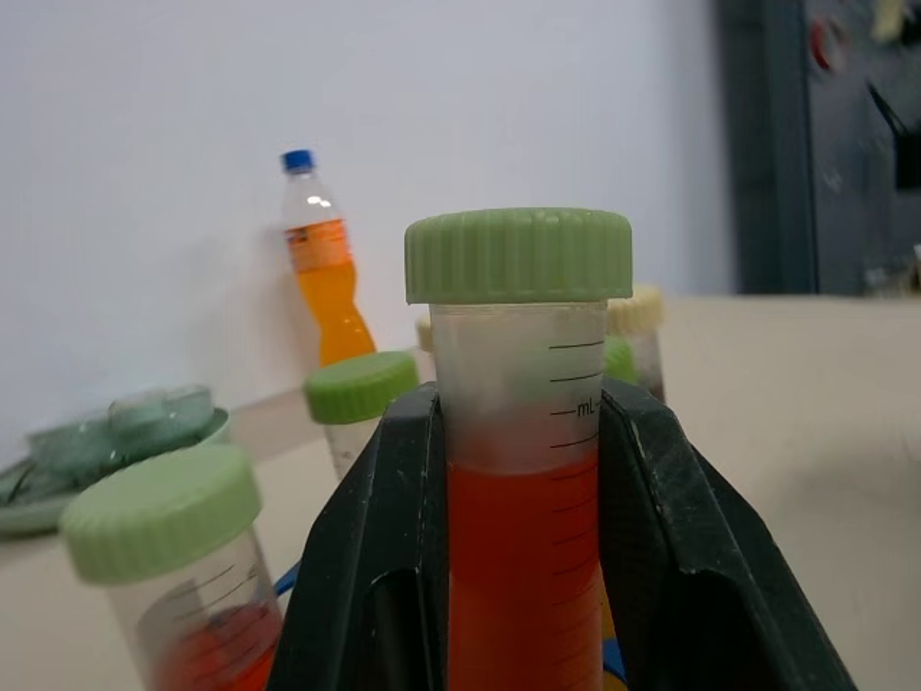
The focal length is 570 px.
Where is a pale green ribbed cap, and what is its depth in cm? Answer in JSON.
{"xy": [494, 255], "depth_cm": 7.3}
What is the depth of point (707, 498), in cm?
6.4
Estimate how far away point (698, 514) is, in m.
0.062
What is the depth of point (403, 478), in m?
0.068
